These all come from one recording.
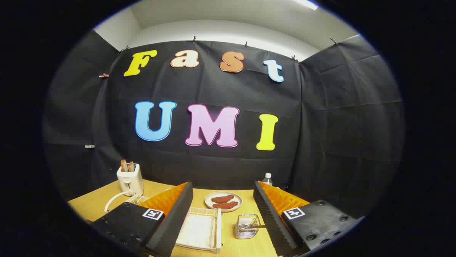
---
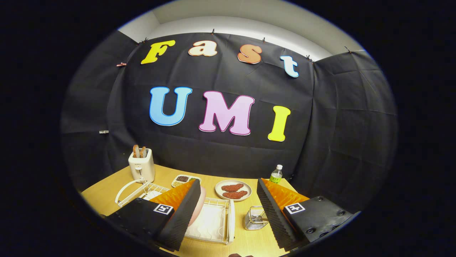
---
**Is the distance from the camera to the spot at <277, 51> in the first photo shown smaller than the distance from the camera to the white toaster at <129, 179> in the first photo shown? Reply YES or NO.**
NO

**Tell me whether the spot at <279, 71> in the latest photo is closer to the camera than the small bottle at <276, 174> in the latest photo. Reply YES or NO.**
NO

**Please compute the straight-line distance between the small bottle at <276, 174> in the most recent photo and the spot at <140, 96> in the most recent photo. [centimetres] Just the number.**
104.4

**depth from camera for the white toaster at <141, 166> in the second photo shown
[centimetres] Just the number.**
42.6

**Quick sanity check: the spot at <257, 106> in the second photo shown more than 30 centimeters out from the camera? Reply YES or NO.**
YES

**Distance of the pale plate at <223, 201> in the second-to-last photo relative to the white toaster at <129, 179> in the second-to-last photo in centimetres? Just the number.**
49.5

